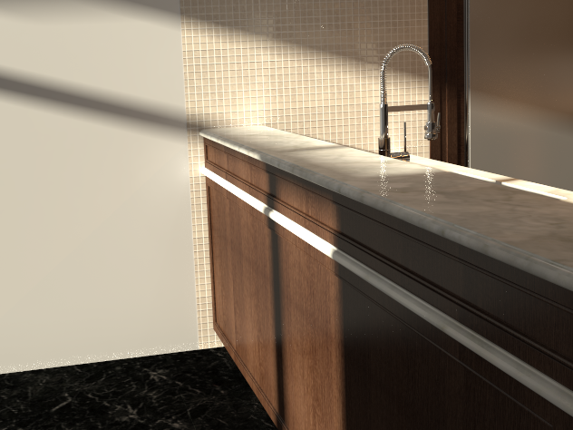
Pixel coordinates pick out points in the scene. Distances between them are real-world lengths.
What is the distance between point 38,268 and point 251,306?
3.77 feet

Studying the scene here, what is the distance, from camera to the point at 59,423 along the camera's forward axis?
3.20 meters

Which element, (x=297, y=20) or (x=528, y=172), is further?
(x=528, y=172)

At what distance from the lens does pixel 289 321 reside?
2665mm

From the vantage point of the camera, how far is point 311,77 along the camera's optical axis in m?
3.91

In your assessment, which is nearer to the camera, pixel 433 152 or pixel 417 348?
pixel 417 348

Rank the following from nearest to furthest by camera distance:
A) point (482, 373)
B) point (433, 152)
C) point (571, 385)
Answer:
point (571, 385) < point (482, 373) < point (433, 152)

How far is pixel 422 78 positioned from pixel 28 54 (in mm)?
1930

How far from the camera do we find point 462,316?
150cm

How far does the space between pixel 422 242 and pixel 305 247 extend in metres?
0.78

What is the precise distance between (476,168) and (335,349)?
227 cm

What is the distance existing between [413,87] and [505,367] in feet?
9.48

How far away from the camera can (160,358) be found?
388cm

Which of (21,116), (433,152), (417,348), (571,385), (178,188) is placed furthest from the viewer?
(433,152)

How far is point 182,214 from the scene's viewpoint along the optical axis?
3.85 m

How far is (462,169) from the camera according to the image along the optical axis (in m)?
3.45

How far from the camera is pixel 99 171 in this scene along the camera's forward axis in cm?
370

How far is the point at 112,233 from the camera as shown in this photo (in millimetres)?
3764

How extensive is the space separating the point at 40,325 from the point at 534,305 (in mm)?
2924

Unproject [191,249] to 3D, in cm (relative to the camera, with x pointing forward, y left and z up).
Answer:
(389, 46, -17)

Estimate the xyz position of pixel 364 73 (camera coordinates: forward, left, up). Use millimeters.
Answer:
(3987, -382, 700)

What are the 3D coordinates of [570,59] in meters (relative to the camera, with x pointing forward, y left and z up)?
(4.30, -1.49, 0.82)

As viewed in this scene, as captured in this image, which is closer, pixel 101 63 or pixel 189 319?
pixel 101 63
